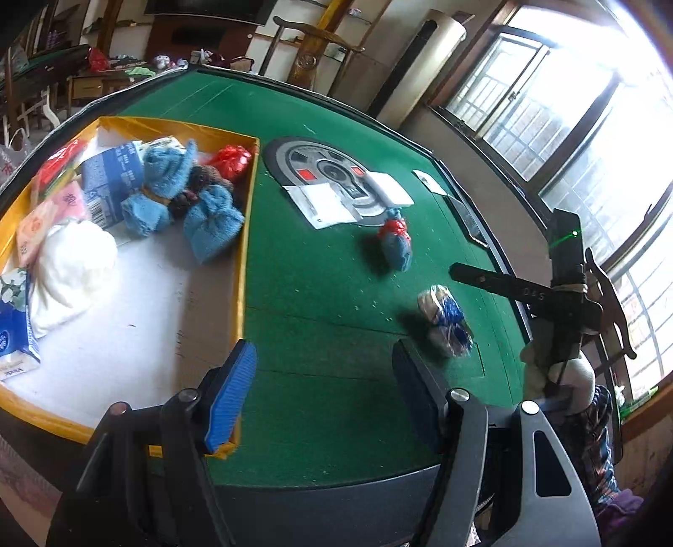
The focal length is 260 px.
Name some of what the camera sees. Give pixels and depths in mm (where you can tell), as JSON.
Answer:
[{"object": "blue-and-yellow plastic-wrapped packet", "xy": [447, 321], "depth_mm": 247}, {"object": "red tie", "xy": [396, 241]}, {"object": "yellow-rimmed tray", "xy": [240, 269], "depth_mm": 162}, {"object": "round grey disc", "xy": [332, 177], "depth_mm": 373}]

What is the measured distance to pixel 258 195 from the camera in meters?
0.28

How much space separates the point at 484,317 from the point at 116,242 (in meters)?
0.47

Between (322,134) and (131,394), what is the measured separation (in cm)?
52.1

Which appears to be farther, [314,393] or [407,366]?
[314,393]

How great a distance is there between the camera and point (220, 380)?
0.08m

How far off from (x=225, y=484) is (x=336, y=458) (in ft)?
0.26

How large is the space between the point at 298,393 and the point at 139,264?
0.16 m

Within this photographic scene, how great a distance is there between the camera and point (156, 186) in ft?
0.52

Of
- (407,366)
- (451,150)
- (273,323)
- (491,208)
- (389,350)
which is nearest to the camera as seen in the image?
(407,366)

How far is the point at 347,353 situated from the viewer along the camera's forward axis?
0.21 meters

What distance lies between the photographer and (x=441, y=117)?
1.58 metres

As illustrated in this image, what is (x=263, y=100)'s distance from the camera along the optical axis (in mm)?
479

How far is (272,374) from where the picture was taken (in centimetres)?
17.1

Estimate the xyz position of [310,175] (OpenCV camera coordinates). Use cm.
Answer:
(-2.0, -14.6, 34.8)

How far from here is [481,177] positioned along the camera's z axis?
1265mm

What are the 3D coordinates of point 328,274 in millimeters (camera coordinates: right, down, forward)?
(4, -3, 252)
